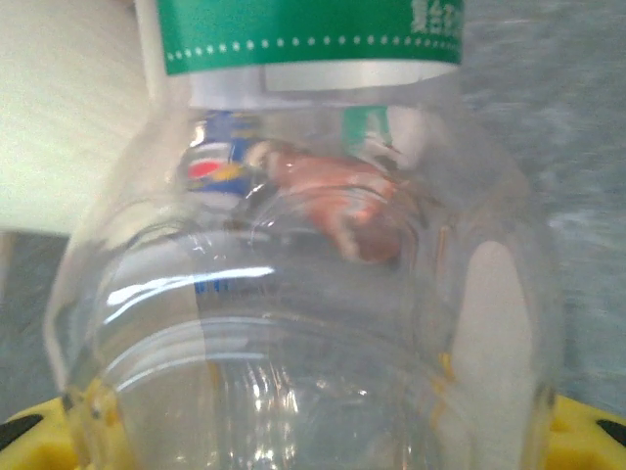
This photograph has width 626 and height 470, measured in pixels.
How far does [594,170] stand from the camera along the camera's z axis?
9.11 inches

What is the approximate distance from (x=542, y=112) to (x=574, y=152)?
35 mm

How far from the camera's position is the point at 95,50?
0.283 meters

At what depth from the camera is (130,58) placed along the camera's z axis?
1.025 ft

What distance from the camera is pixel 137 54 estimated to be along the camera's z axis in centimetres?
32.1

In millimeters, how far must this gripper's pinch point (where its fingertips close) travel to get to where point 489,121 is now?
241

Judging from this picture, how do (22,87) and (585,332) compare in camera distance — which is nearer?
(585,332)

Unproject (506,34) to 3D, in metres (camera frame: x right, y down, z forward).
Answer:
(0.137, -0.143, 0.275)

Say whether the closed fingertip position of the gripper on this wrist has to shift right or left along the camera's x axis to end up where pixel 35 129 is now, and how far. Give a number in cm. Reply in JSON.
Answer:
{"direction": "left", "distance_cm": 19.6}

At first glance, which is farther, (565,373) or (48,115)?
(48,115)

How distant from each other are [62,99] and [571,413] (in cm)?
32.7

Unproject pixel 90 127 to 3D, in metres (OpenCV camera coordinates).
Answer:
(-0.173, -0.079, 0.289)

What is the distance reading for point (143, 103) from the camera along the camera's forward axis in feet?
1.052

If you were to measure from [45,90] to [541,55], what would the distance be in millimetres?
340

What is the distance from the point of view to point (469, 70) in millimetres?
283

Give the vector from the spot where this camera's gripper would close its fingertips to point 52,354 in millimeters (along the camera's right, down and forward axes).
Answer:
(-334, 120, 384)

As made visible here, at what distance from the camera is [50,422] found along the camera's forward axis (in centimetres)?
6.4

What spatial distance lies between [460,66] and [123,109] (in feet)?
0.872

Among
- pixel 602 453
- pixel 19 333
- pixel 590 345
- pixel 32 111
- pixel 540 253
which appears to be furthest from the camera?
pixel 19 333

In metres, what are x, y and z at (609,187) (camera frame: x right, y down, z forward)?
(0.175, -0.026, 0.226)

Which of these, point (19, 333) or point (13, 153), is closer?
point (13, 153)

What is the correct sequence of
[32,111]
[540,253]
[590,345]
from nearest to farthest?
[590,345] < [540,253] < [32,111]

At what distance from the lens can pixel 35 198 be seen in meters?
0.297

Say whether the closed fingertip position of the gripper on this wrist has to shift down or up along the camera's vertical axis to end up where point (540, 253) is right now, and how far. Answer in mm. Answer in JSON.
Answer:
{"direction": "up", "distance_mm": 22}

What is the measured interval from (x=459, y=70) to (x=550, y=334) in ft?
0.643

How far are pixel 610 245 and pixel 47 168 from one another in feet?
1.252

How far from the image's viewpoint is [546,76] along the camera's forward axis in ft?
0.839
